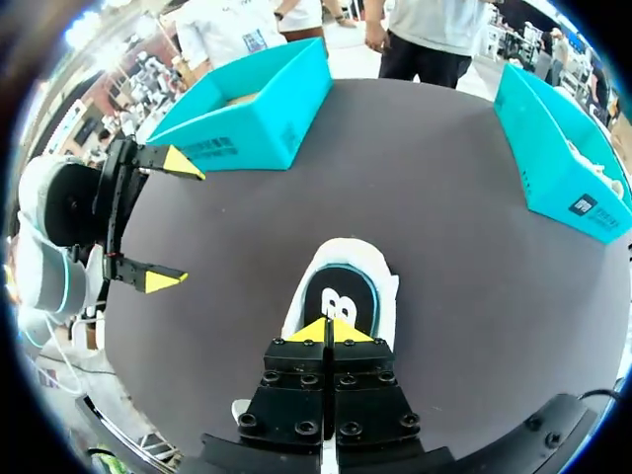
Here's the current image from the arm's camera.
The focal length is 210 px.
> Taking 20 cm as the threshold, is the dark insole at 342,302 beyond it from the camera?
No.
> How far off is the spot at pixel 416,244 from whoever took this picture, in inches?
9.7 in.
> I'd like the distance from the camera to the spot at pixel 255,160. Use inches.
12.5 in.
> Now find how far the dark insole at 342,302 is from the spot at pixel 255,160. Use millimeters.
284 mm.
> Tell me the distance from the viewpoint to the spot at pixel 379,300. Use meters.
0.140 m.
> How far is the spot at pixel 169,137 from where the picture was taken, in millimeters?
276 mm.
